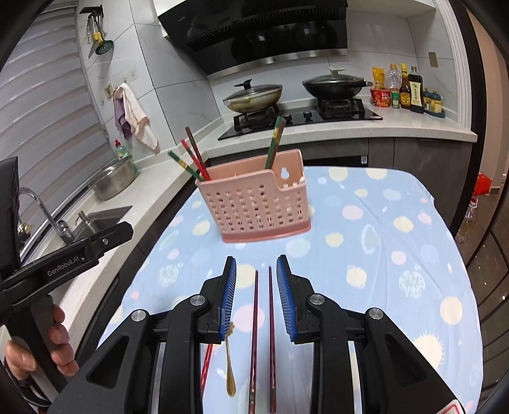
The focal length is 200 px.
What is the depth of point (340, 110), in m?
0.786
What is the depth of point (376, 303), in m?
0.224
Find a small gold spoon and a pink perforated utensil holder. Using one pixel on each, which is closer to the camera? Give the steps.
Small gold spoon: pixel (230, 363), depth ≈ 21.1 cm
Pink perforated utensil holder: pixel (256, 202), depth ≈ 33.5 cm
Comparison: 21.1 < 33.5
Closer: small gold spoon
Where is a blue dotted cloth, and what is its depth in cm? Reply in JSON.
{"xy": [382, 255], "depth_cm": 28.0}
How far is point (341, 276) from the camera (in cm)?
27.7
